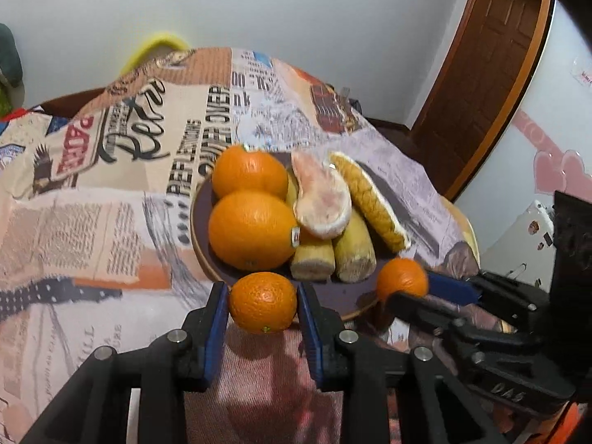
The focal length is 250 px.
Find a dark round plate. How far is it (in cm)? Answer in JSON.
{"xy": [198, 223], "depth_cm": 20.1}
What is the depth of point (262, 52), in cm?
124.4
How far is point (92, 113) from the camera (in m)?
0.29
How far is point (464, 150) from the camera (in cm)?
150.3
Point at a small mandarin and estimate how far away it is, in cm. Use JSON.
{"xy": [262, 303], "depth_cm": 10.8}
